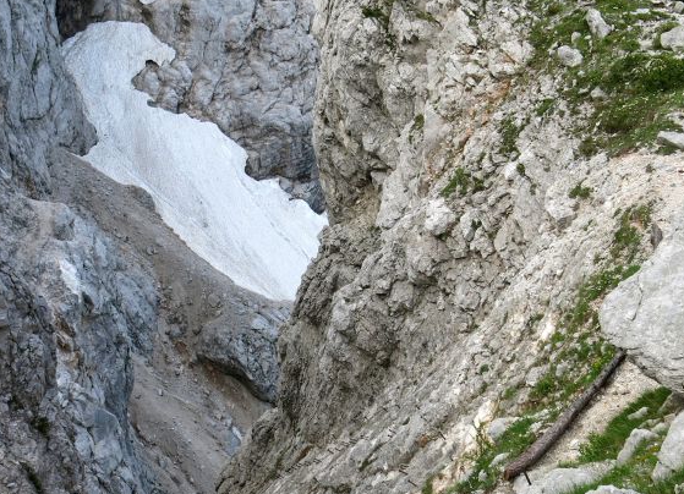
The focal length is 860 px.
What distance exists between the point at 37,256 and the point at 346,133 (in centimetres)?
2254

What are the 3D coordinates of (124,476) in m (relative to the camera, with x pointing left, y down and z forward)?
(10.54, 11.11, 41.13)

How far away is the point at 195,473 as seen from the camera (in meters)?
52.0

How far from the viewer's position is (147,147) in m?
79.2

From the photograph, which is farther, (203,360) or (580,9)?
(203,360)

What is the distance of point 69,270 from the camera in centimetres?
4558

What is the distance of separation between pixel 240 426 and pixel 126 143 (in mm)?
31425

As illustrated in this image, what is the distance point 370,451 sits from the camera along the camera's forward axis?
783 inches

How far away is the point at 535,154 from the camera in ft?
67.0

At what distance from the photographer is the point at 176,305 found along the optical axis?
6551 centimetres

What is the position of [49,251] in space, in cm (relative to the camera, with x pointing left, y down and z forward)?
(1581, 24, 4605)

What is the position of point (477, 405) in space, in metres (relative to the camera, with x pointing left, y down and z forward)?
(-2.48, 2.89, 15.63)

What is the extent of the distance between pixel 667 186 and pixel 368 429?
1016cm

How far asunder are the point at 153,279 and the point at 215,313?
5.47 m

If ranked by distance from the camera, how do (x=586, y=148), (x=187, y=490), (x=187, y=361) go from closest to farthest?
(x=586, y=148) < (x=187, y=490) < (x=187, y=361)

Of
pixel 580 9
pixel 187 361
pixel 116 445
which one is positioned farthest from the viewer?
pixel 187 361

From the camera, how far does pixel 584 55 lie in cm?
2114

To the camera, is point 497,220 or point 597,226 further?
point 497,220

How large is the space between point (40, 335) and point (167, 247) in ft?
134

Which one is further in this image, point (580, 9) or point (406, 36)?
point (406, 36)

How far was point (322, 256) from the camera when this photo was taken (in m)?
31.0

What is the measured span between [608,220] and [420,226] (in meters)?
8.40

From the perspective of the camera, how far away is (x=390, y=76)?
2823 centimetres
